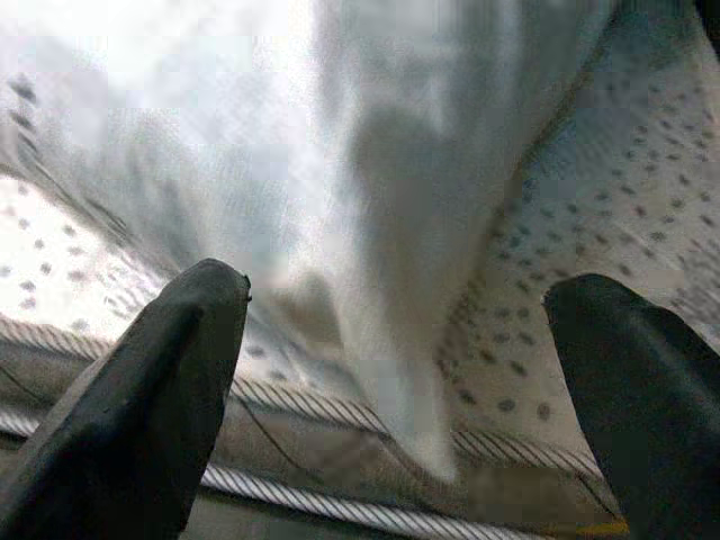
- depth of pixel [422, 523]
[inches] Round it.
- 9 in from the camera.
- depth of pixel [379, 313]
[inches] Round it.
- 4 in from the camera.
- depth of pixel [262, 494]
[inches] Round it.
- 9 in from the camera.
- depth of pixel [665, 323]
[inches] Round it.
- 3 in from the camera.
